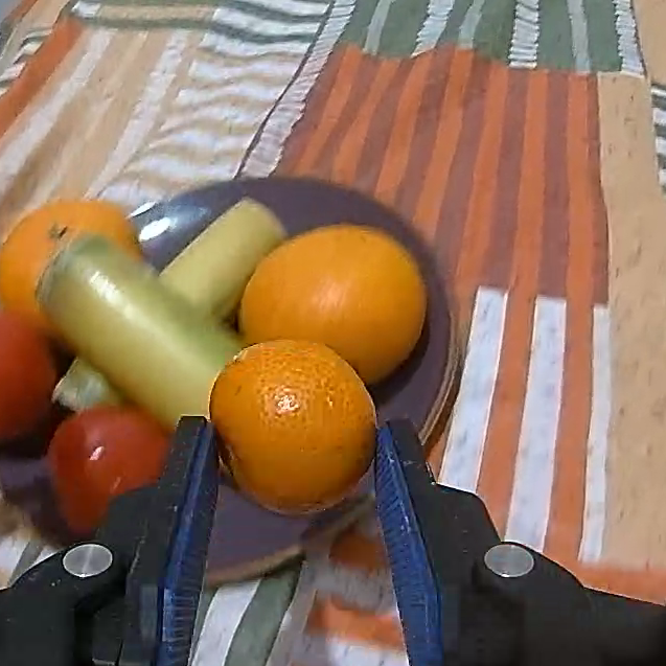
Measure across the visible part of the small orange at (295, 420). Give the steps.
True size: about 3.3 cm
Edge pixels: (265, 342), (328, 506)
Size in the image = sqrt((328 - 265)^2 + (506 - 342)^2) = 176 px
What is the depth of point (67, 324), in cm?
20.3
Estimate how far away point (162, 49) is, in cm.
41.6
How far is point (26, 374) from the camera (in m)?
0.219
